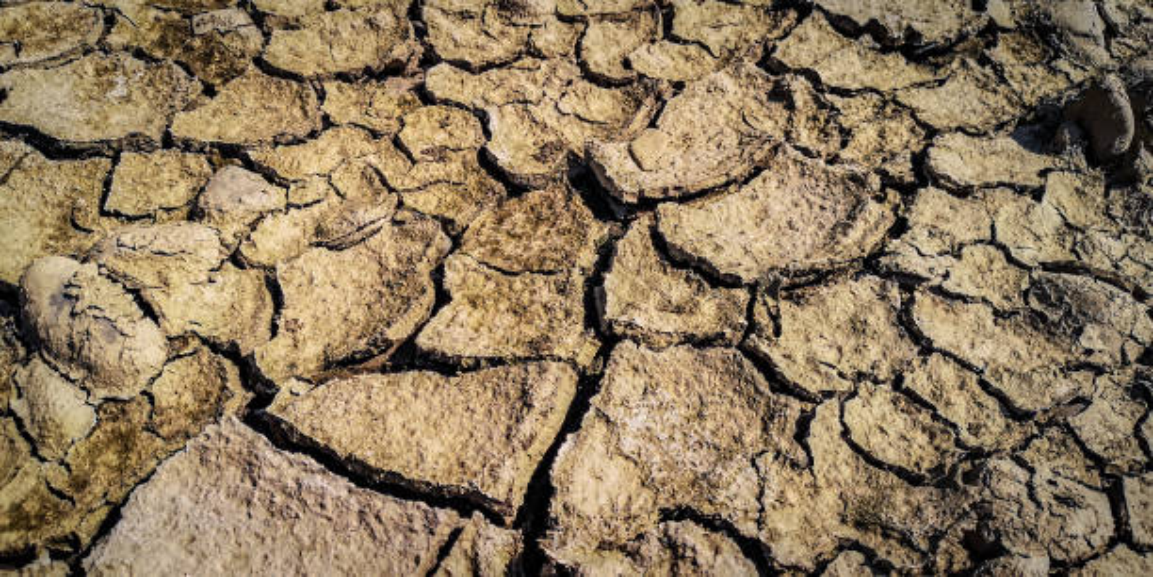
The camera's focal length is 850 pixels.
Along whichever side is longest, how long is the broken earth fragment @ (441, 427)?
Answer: About 19.0 cm
